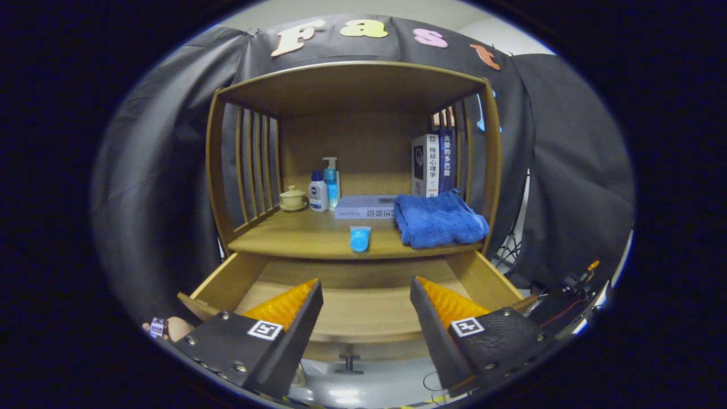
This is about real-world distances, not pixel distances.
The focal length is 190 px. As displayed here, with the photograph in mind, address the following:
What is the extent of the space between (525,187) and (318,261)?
45.87 inches

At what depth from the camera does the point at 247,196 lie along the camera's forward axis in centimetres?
42.5

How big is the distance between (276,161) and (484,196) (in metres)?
0.614

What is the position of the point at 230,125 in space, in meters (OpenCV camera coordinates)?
(-0.609, -0.442, 0.561)

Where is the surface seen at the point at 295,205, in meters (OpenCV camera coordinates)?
(-0.231, -0.024, 0.554)

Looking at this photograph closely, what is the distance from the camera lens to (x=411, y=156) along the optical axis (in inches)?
24.13

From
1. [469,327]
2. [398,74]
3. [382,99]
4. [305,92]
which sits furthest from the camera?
[382,99]

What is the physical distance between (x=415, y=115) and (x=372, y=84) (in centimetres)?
29.3

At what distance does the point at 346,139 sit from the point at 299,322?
0.618 metres

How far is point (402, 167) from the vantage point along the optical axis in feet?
2.052

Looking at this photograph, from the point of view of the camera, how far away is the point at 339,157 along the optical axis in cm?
60.5

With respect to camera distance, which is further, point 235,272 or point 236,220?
point 236,220

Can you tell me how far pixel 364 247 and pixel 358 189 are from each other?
1.221 ft

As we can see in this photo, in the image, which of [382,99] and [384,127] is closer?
[382,99]

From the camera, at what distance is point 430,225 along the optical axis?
30.6cm

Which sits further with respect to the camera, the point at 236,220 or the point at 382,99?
the point at 236,220

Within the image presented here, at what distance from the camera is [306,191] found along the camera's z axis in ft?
2.087

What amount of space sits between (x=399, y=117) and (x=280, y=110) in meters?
0.400

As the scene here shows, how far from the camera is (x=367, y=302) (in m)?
0.340

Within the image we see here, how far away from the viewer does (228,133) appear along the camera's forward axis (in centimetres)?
56.7

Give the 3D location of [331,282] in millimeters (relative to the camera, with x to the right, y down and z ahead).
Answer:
(-86, 189, 401)

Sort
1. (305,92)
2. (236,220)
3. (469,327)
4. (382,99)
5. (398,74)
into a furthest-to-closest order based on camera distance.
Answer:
(236,220), (382,99), (305,92), (398,74), (469,327)

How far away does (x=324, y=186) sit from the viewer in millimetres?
544
